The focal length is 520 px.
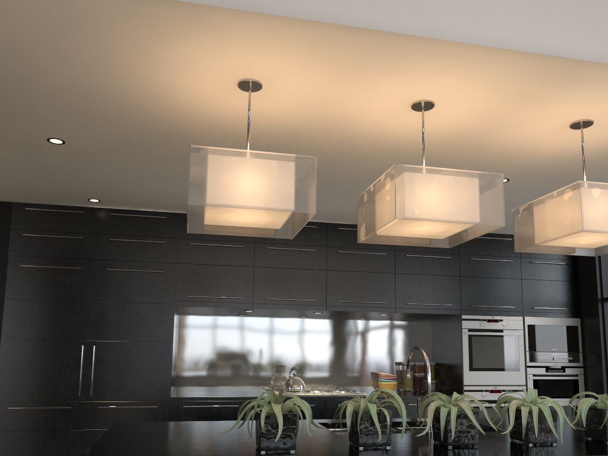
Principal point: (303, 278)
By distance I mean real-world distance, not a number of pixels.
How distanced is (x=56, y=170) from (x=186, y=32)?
2.15 m

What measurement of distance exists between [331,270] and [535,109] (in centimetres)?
272

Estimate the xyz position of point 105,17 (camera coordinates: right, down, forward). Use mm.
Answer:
(-775, -1017, 2045)

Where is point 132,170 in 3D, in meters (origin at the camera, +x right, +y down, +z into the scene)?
(-1.24, -0.78, 3.78)

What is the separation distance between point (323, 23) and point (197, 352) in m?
4.01

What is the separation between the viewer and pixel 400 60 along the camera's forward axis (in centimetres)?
232

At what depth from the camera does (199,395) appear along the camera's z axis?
495 centimetres

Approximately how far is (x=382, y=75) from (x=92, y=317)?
3391 mm

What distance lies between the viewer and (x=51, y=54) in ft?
7.57

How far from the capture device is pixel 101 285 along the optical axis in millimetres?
4690

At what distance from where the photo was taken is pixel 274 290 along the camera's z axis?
5.01 m

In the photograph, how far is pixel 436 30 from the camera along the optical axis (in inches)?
85.0

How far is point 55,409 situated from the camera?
4479mm

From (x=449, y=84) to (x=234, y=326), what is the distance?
3.67m

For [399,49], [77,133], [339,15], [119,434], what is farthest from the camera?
[77,133]

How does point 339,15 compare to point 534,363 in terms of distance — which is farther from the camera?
point 534,363

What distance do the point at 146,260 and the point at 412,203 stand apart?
10.3ft

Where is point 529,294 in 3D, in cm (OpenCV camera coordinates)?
(241, 18, 559)

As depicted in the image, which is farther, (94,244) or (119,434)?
(94,244)

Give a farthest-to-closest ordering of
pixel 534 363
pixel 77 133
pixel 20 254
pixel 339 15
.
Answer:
1. pixel 534 363
2. pixel 20 254
3. pixel 77 133
4. pixel 339 15

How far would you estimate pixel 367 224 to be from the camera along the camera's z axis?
269cm

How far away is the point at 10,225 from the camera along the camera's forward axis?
4.61 metres

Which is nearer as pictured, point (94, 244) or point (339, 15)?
point (339, 15)
